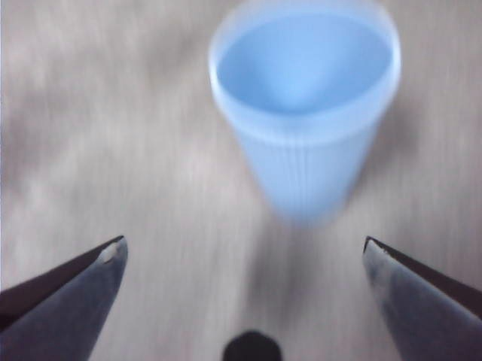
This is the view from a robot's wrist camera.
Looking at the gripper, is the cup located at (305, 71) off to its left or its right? right
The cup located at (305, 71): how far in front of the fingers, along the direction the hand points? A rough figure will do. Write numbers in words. eighty-three millimetres
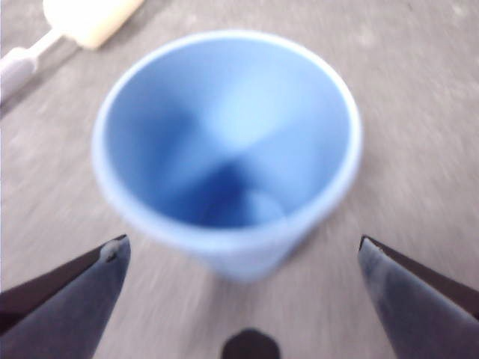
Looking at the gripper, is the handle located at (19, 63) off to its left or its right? left
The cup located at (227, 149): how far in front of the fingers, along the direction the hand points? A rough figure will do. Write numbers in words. forty millimetres
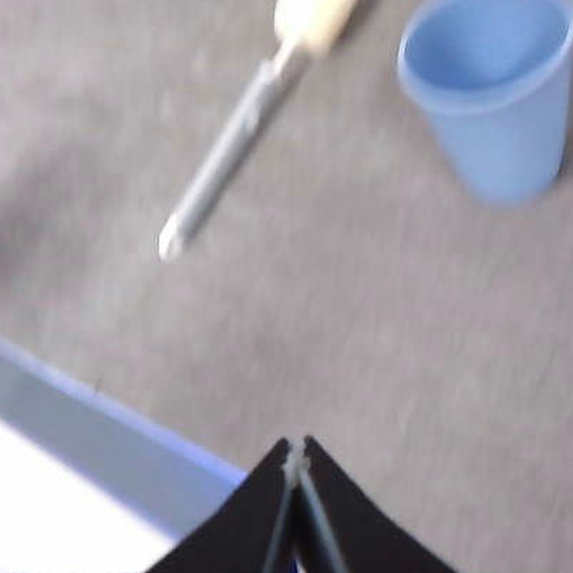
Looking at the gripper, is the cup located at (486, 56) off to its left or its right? right
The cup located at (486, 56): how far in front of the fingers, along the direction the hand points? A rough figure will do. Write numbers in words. two hundred sixty-four millimetres
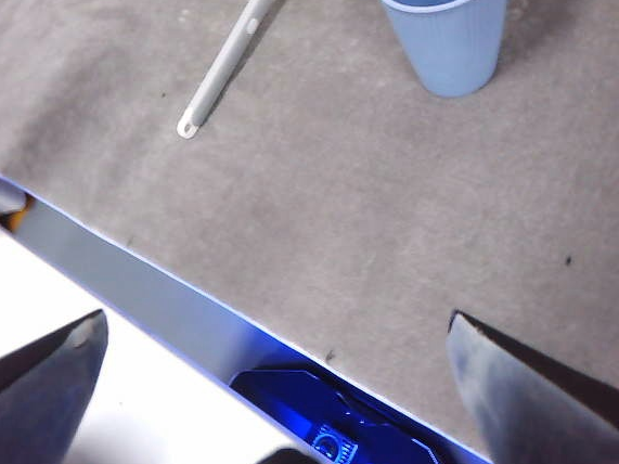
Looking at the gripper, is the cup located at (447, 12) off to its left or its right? right
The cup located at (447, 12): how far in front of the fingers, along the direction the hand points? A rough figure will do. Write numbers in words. one hundred eighty-four millimetres
